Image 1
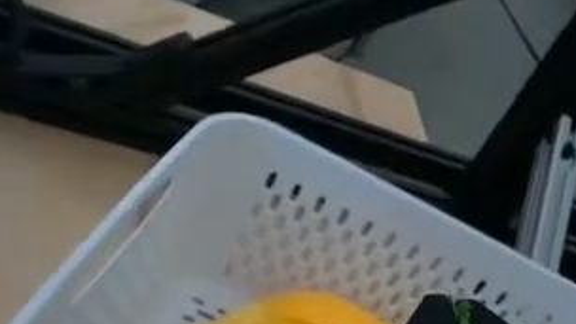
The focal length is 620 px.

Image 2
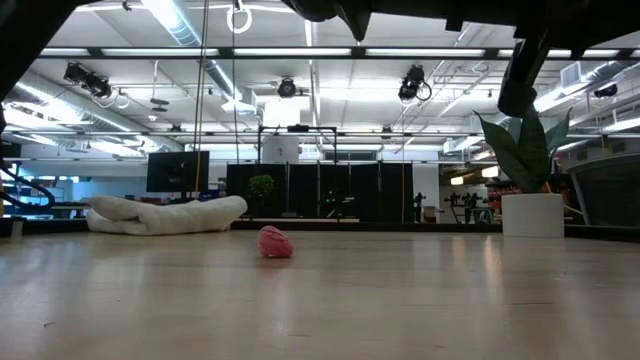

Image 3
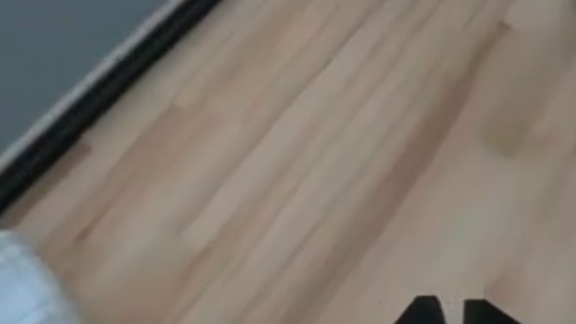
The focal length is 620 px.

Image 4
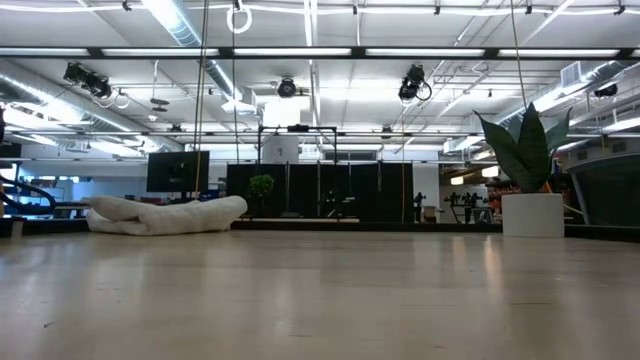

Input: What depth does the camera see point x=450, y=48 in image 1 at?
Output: 2633mm
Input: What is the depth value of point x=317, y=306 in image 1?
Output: 259mm
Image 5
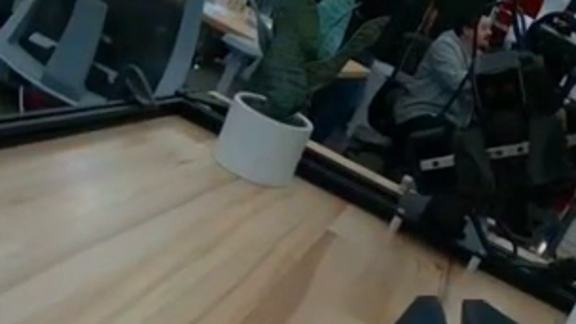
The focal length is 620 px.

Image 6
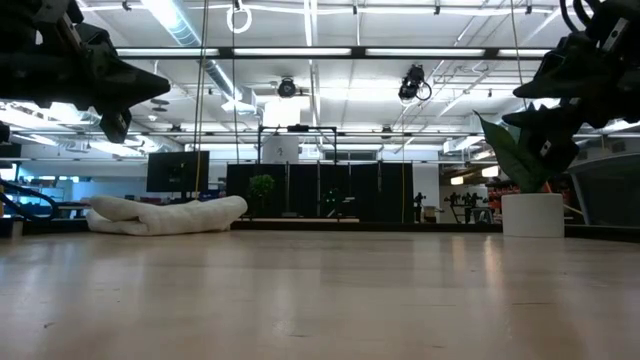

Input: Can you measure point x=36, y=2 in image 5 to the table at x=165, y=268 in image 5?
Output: 1571mm
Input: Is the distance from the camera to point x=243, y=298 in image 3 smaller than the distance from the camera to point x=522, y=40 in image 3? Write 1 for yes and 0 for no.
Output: 1
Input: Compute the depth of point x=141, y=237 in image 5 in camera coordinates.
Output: 490mm
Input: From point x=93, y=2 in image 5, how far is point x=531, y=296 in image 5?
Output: 1454mm
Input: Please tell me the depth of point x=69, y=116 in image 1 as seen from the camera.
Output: 343mm
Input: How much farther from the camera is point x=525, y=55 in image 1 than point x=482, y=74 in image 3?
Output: 2333mm
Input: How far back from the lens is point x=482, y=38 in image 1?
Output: 2902mm
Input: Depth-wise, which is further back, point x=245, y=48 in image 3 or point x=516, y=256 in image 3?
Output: point x=245, y=48 in image 3
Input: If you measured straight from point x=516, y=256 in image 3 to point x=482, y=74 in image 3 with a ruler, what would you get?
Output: 205mm
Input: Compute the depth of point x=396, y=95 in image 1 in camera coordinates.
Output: 505mm
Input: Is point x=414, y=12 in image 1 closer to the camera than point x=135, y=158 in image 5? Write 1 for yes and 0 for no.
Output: 1
